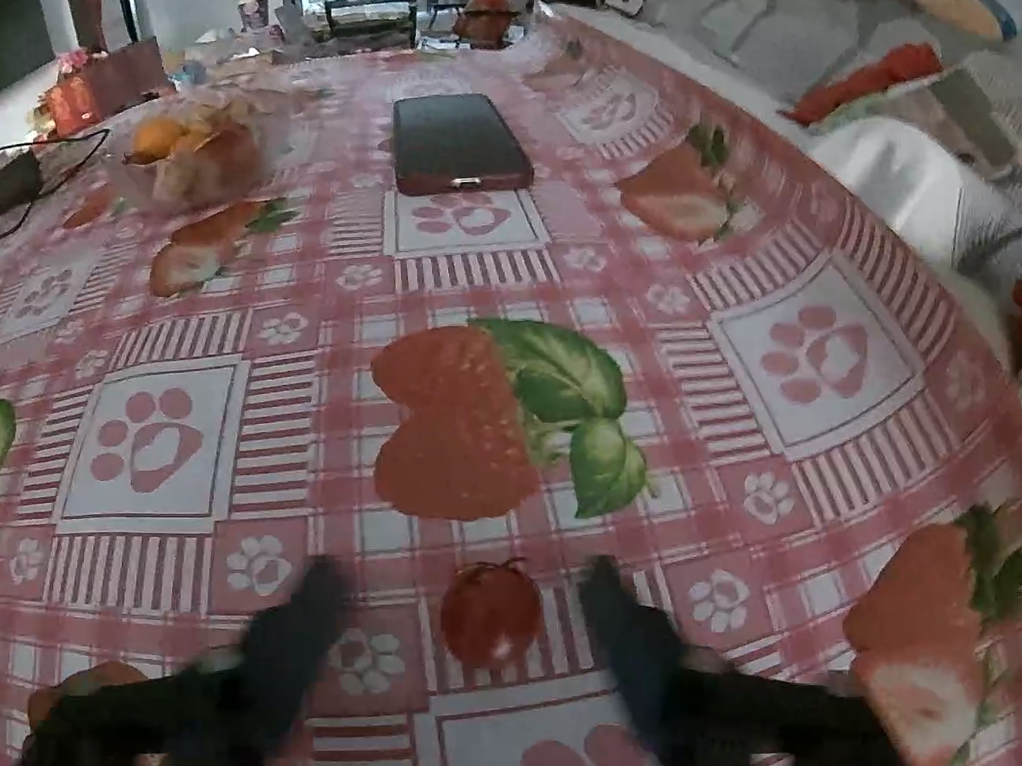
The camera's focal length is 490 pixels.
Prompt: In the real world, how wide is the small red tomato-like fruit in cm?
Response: About 2.4 centimetres

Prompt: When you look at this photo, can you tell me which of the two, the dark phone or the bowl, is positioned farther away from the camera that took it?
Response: The dark phone

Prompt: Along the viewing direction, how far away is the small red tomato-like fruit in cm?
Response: About 10.4 centimetres

